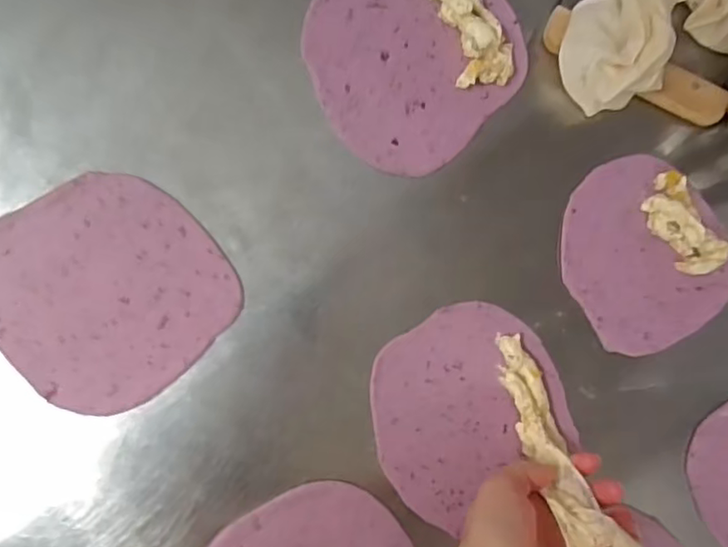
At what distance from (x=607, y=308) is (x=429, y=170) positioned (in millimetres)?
168

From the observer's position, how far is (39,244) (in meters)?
0.394

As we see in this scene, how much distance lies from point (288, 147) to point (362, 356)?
0.494ft

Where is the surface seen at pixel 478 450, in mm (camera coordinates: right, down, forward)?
(82, 126, 430)

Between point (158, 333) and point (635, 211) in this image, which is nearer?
point (158, 333)

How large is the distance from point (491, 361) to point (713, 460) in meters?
0.195

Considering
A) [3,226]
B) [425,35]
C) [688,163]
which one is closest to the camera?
[3,226]

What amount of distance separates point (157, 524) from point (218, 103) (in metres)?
0.283

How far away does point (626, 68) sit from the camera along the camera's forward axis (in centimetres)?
41.8

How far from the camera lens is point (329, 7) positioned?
423 millimetres

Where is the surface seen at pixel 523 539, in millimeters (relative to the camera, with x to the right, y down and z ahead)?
(91, 152, 342)

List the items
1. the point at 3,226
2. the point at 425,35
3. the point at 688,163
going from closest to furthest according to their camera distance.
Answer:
the point at 3,226, the point at 425,35, the point at 688,163

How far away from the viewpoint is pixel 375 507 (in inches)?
16.49

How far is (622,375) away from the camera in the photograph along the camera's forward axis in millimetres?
451

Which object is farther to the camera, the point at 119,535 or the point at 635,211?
the point at 635,211

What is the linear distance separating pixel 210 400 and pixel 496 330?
20.4 cm

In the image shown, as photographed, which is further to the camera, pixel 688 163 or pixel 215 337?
pixel 688 163

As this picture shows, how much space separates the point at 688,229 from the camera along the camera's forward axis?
43.9 cm

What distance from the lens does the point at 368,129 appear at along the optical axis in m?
0.426

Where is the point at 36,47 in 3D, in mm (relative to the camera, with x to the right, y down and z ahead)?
(-207, -143, 401)

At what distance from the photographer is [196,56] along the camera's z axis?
0.410 meters

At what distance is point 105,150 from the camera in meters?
0.405

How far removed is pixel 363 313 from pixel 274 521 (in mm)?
151
